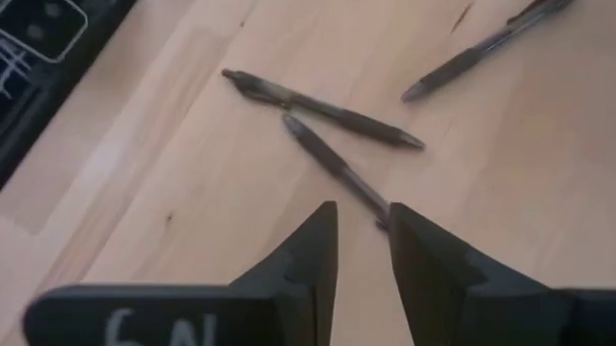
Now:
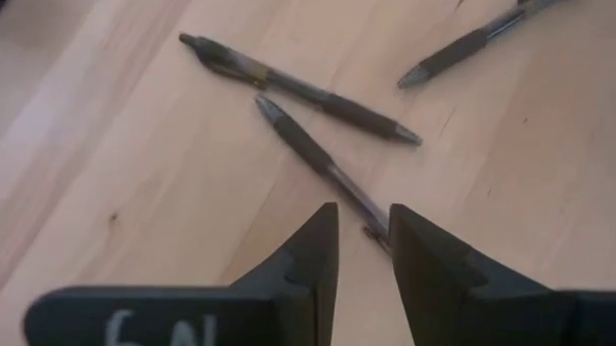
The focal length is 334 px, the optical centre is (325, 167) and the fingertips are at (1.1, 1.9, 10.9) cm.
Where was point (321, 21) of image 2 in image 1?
[336, 51]
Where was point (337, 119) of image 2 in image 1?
[351, 131]
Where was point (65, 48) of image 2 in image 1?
[135, 88]
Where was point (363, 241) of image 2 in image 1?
[375, 235]
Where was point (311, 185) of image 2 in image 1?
[329, 186]
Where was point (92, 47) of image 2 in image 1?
[156, 85]
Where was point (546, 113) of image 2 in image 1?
[540, 117]
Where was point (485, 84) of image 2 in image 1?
[480, 95]
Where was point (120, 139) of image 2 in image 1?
[175, 155]
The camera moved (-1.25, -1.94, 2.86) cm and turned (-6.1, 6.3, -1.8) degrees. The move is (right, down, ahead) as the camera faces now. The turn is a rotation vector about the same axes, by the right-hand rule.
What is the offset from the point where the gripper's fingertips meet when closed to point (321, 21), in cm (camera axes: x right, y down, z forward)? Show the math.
Same point in image 1: (336, 51)
Lens distortion: small
With the camera's turn undone = (336, 51) rotated by (6.1, -6.3, 1.8) degrees = (303, 9)
Parallax in x = 303 - 321 = -18 px
Pixels from centre = 303 - 325 = -22 px
Depth = (focal length * move right - pixels from centre * move ahead) / parallax = (334 * (-1.25) - (-22) * 2.86) / (-18) = (-417.5 - (-62.92)) / (-18) = -354.58 / (-18) = 19.7 cm
Right of the camera = (x - centre x) * depth / focal length = (321 - 325) * 19.7 / 334 = -0.2 cm
Down from the camera = (y - centre y) * depth / focal length = (21 - 167) * 19.7 / 334 = -8.6 cm
From the fingertips = (right, down, depth) - fingertips = (-0.2, -8.6, 19.7) - (1.1, 1.9, 10.9) = (-1.3, -10.5, 8.8) cm
Between the fingers? no
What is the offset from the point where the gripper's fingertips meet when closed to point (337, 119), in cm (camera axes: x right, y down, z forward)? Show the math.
Same point in image 1: (351, 131)
Lens distortion: small
With the camera's turn undone = (351, 131) rotated by (6.1, -6.3, 1.8) degrees = (316, 95)
Parallax in y = 95 - 119 = -24 px
Pixels from centre = 95 - 167 = -72 px
Depth = (focal length * move down - pixels from centre * move ahead) / parallax = (334 * (-1.94) - (-72) * 2.86) / (-24) = (-647.96 - (-205.92)) / (-24) = -442.04 / (-24) = 18.4 cm
Right of the camera = (x - centre x) * depth / focal length = (337 - 325) * 18.4 / 334 = 0.7 cm
Down from the camera = (y - centre y) * depth / focal length = (119 - 167) * 18.4 / 334 = -2.6 cm
From the fingertips = (right, down, depth) - fingertips = (0.7, -2.6, 18.4) - (1.1, 1.9, 10.9) = (-0.4, -4.5, 7.5) cm
Between the fingers? no
